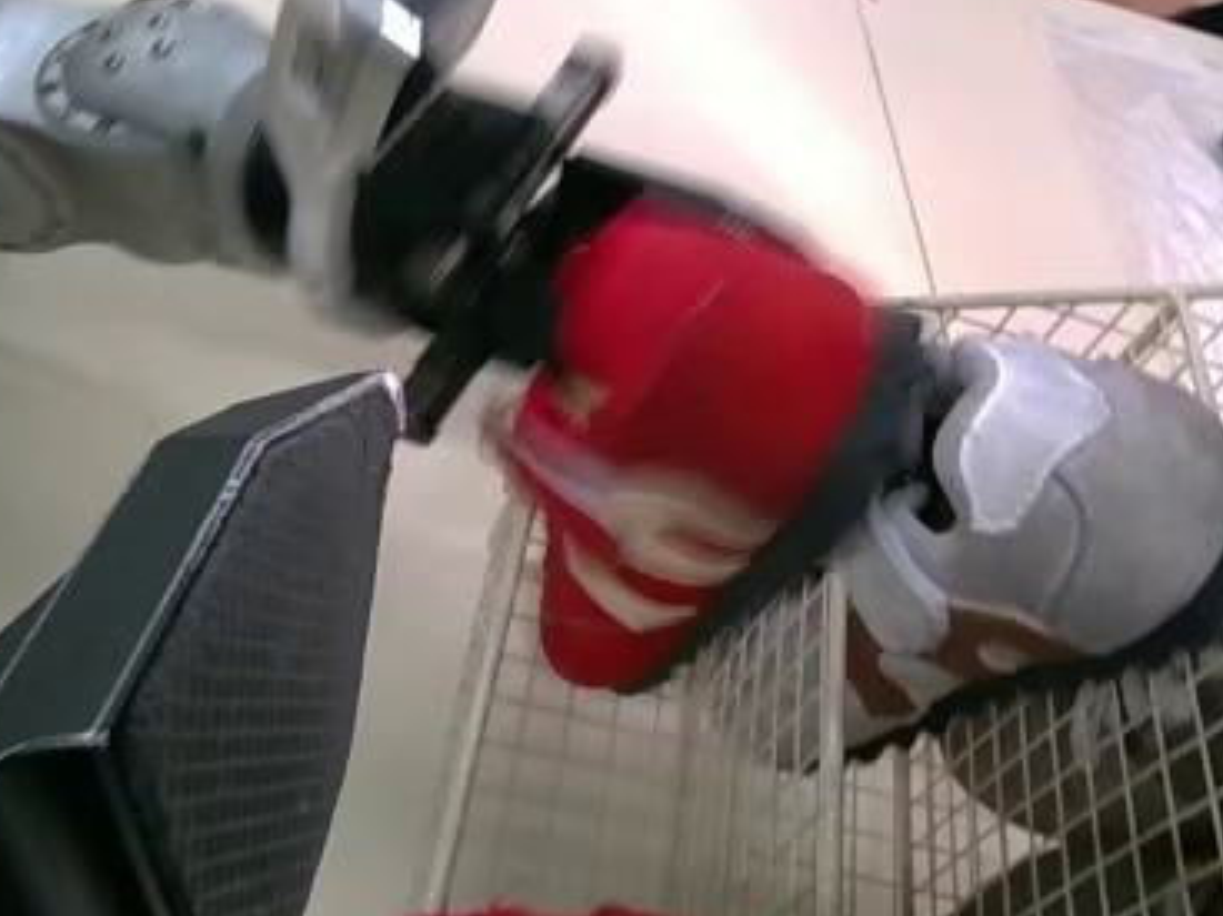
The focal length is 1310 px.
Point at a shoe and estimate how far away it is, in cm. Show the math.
Location: (724, 411)
Edge pixels: (518, 409), (855, 526)
Size in the image = √((855 − 518)² + (526 − 409)²) = 357 px
True size ≈ 6.7 cm
Distance = focal length × true size ÷ size in the image = 1310 × 6.7 ÷ 357 = 24.6 cm
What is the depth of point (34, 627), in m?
0.065
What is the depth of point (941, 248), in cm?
59.0
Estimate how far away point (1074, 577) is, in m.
0.234
